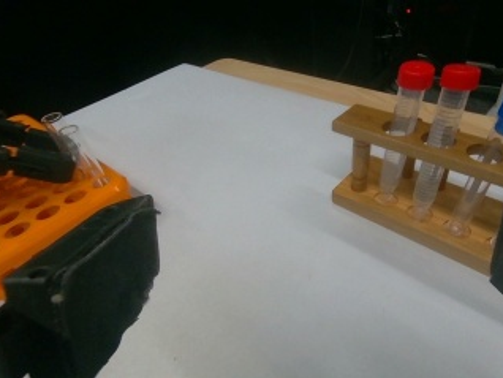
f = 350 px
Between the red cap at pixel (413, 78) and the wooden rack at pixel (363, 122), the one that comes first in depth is the red cap.
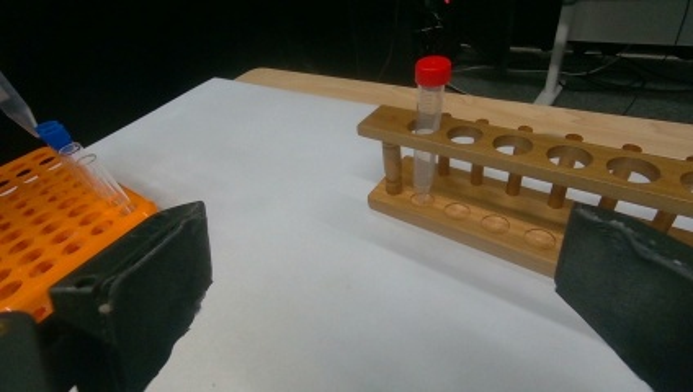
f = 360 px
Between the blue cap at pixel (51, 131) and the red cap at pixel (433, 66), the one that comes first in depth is the red cap.
